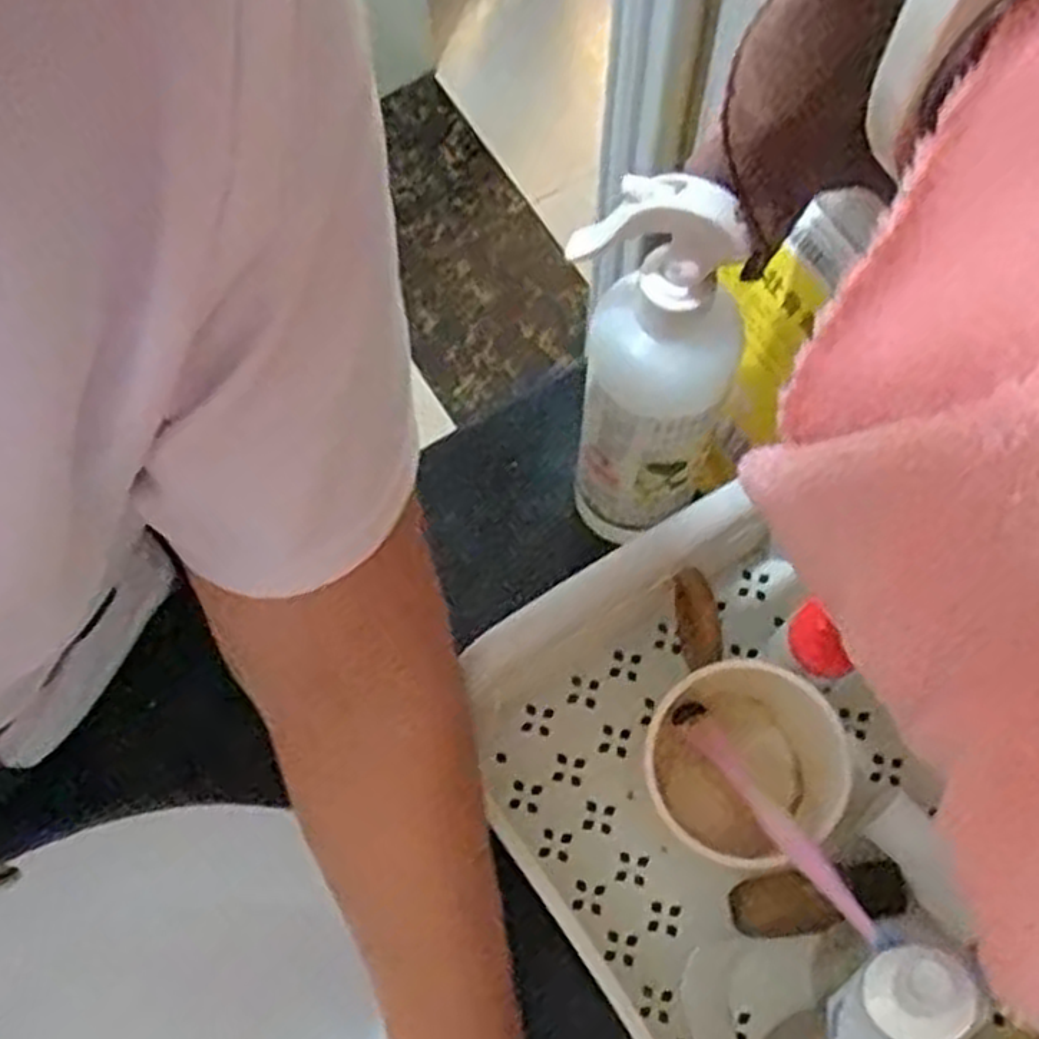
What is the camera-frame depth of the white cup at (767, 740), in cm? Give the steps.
Edge pixels: (748, 659), (748, 872)
Actual span parallel to the image plane: about 9.6 cm
Span in the image = 872 - 659 = 213 px
Focal length: about 1020 px
Depth = focal length * actual span / span in the image = 1020 * 9.6 / 213 = 46.0 cm
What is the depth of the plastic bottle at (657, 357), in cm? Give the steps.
Edge pixels: (636, 175), (650, 530)
Actual span parallel to the image plane: about 15.6 cm
Span in the image = sqrt((650 - 636)^2 + (530 - 175)^2) = 355 px
Depth = focal length * actual span / span in the image = 1020 * 15.6 / 355 = 44.8 cm
